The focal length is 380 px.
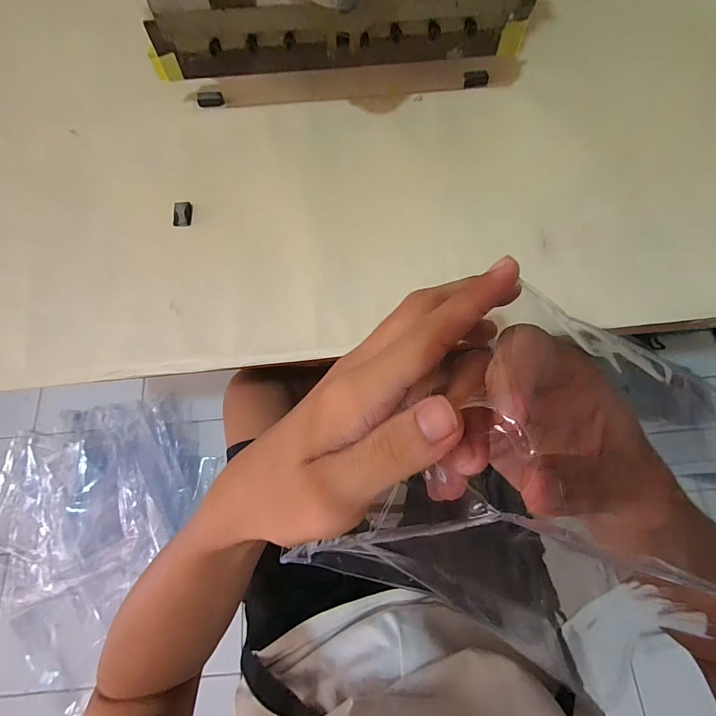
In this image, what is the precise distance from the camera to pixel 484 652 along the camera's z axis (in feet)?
1.13

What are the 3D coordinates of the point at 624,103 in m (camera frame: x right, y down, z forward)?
(0.261, -0.250, 0.370)

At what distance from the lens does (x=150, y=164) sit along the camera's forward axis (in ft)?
1.14

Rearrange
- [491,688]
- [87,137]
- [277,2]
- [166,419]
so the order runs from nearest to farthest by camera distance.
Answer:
[277,2], [491,688], [87,137], [166,419]

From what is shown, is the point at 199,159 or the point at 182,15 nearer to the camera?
the point at 182,15

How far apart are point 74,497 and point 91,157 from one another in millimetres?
1003

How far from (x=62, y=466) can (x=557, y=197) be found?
1.29 m

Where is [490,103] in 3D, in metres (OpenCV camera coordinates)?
(0.130, -0.249, 0.370)

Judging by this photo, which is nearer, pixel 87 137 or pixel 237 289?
pixel 237 289

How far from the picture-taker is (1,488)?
3.620ft

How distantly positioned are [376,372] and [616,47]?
48.0cm

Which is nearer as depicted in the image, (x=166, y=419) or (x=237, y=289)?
(x=237, y=289)

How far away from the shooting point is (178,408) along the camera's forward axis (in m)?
1.13

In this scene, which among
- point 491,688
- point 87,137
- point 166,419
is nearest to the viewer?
point 491,688

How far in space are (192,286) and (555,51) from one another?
0.43m

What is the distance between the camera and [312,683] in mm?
388

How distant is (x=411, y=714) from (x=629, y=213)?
0.47 m

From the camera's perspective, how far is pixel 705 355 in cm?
117.4

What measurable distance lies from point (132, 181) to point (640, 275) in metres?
0.45

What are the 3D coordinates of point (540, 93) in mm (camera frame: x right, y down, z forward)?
(181, -263, 375)

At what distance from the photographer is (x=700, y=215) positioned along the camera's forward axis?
33.2 centimetres

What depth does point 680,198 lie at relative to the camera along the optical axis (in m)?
0.34

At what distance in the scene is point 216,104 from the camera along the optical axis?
377mm
